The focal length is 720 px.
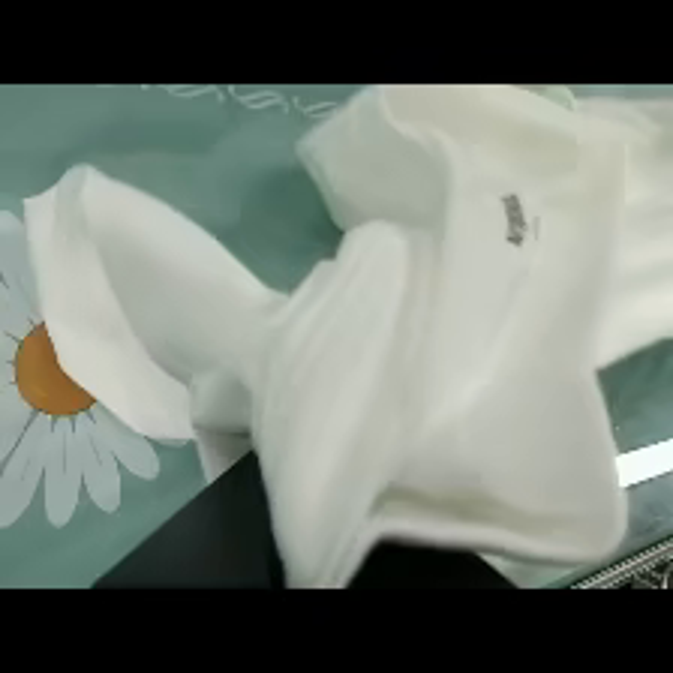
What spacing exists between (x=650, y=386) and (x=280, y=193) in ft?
1.215

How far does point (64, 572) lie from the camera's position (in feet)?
0.916

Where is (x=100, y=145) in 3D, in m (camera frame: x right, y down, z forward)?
(-0.083, -0.079, 0.283)

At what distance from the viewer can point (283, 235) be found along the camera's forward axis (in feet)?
1.107

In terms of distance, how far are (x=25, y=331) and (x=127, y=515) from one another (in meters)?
0.085

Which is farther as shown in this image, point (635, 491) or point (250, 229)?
point (635, 491)

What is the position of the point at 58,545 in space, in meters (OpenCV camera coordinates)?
(-0.098, 0.076, 0.276)

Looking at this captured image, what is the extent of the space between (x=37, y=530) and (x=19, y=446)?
3.3cm

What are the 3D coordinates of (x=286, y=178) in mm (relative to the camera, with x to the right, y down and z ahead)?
(-13, -79, 338)

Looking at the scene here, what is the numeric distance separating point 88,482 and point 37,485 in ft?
0.064

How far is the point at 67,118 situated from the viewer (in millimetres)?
275

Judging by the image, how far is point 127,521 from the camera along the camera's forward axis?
293 mm

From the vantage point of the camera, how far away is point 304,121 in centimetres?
34.4

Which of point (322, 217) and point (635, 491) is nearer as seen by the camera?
point (322, 217)

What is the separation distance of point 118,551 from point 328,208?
18.1 cm

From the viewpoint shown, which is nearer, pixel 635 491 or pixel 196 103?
pixel 196 103

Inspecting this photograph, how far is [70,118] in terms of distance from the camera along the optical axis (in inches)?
10.84

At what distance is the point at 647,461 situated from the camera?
56.7cm

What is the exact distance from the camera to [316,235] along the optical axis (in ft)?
1.146

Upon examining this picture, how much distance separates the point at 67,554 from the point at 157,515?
0.039 m

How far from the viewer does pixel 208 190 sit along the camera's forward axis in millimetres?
312
